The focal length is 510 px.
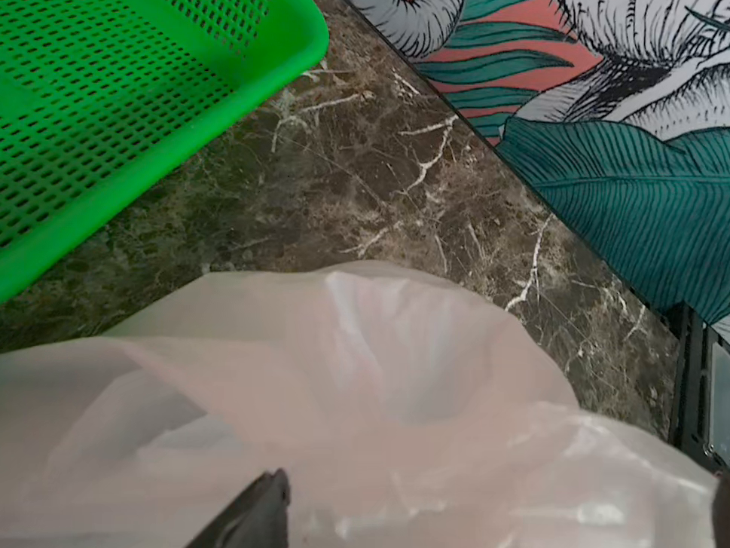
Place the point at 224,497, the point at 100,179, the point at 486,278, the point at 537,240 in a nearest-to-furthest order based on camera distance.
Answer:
the point at 224,497
the point at 100,179
the point at 486,278
the point at 537,240

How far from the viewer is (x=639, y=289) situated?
697 millimetres

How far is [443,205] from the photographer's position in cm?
54.8

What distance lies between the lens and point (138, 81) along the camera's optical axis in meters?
0.454

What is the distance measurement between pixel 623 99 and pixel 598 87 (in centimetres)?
3.6

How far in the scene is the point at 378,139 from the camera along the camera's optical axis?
1.823 ft

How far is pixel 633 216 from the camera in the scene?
0.644 meters

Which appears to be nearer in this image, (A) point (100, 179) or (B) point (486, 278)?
(A) point (100, 179)

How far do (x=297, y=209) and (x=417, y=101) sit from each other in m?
0.249

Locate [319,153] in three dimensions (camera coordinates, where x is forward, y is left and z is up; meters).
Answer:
(0.509, 0.040, 0.111)

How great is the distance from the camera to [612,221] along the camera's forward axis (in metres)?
0.667

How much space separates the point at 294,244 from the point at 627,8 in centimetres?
45.9

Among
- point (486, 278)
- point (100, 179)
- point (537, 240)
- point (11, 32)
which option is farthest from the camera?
point (537, 240)

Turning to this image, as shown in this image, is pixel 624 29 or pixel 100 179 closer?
pixel 100 179

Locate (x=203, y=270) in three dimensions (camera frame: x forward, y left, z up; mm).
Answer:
(403, 108, 5)

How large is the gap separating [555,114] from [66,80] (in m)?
0.523

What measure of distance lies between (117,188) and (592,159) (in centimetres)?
56.4

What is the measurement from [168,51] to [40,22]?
0.085 meters

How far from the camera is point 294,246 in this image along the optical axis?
44.6cm

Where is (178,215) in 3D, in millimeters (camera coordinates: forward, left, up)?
(418, 130, 44)

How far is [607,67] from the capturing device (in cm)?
57.0

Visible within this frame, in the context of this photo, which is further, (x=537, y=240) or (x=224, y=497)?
(x=537, y=240)

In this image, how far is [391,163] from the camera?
1.792 ft
